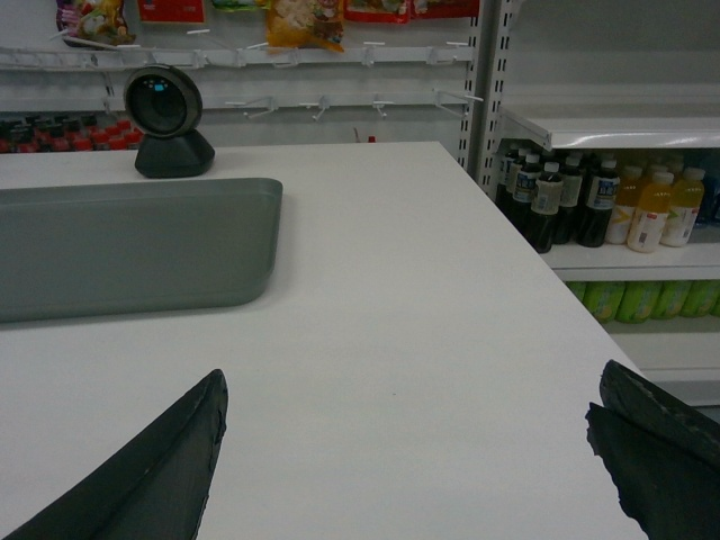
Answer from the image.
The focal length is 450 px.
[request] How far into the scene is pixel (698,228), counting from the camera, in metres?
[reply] 1.22 metres
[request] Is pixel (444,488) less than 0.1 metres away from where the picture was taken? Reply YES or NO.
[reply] NO
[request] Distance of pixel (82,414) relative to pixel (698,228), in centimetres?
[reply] 145 centimetres
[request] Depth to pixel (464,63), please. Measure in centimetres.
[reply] 114 centimetres
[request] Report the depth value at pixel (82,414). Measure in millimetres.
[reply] 246 millimetres
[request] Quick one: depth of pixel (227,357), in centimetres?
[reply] 29 centimetres
